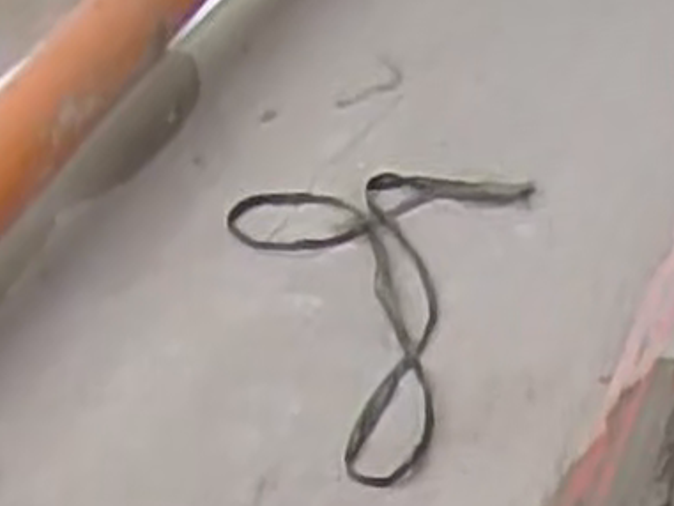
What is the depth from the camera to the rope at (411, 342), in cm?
117.5
